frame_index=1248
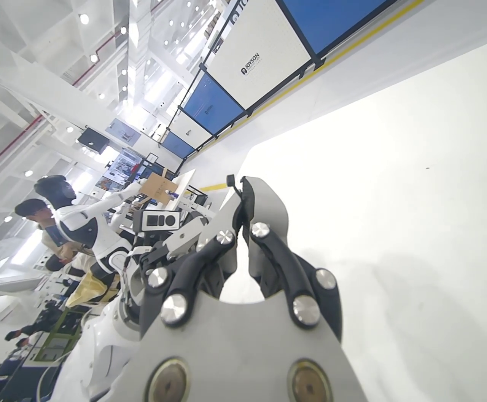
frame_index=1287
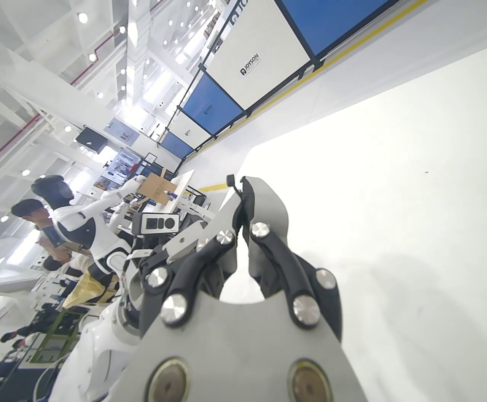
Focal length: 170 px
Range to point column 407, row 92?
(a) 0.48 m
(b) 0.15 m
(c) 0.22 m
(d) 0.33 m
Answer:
(d) 0.33 m
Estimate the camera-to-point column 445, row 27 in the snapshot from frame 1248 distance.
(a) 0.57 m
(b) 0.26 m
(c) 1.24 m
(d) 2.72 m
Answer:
(c) 1.24 m
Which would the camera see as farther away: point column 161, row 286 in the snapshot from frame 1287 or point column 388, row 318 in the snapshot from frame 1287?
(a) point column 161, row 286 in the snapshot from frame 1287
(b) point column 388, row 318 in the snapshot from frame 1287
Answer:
(b) point column 388, row 318 in the snapshot from frame 1287
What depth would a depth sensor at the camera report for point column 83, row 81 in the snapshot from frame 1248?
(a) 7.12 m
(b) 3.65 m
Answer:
(b) 3.65 m
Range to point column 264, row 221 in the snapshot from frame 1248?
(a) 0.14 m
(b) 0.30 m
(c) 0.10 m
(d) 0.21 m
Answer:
(c) 0.10 m
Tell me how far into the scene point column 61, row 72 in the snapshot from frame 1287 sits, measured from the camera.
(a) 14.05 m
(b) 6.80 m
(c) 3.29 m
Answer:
(c) 3.29 m
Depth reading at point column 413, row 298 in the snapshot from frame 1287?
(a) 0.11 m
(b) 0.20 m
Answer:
(b) 0.20 m
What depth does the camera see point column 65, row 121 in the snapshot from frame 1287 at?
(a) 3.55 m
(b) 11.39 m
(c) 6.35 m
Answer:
(a) 3.55 m
